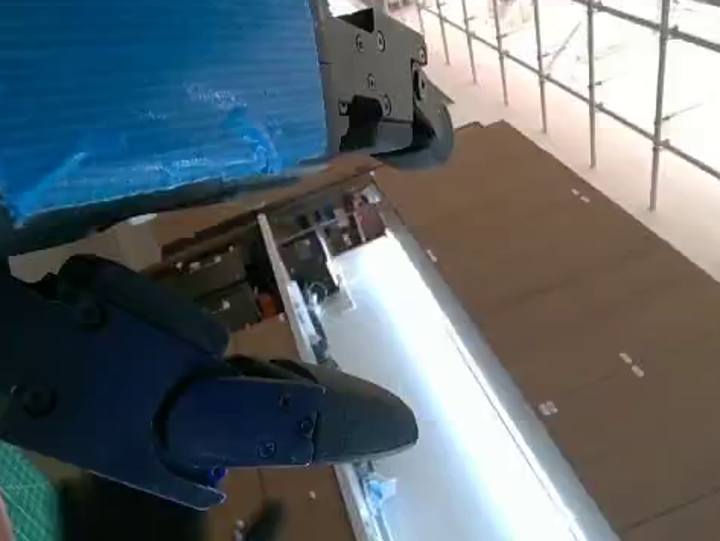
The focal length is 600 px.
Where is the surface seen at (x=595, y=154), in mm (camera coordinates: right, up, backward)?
(1291, 633, -3321)

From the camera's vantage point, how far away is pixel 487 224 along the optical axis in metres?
2.859

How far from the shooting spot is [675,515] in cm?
166.2

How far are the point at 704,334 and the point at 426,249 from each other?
120.2 centimetres

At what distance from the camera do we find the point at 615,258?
96.74 inches

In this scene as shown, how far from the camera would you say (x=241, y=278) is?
3.163 m

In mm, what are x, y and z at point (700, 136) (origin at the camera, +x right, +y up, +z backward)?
(1603, 630, -2859)

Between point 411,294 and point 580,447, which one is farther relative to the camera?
point 411,294

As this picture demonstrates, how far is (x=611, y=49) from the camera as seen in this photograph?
3243mm

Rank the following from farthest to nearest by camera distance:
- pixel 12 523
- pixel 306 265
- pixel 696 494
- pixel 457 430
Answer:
pixel 306 265
pixel 457 430
pixel 696 494
pixel 12 523

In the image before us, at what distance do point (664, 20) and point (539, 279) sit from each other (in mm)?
1459

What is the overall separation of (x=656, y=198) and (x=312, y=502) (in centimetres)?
221.2

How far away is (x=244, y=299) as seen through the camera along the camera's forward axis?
3.006 m

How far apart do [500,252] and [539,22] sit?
1766mm

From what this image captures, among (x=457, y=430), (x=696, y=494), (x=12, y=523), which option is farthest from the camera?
(x=457, y=430)

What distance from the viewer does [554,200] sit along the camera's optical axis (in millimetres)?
2846

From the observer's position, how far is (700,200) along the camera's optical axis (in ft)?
9.353

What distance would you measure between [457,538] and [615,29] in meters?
2.710

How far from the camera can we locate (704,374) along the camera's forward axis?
1959mm

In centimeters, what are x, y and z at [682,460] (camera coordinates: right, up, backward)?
(94.7, -56.0, -176.9)

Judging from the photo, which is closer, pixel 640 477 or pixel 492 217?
pixel 640 477

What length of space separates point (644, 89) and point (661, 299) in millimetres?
1417
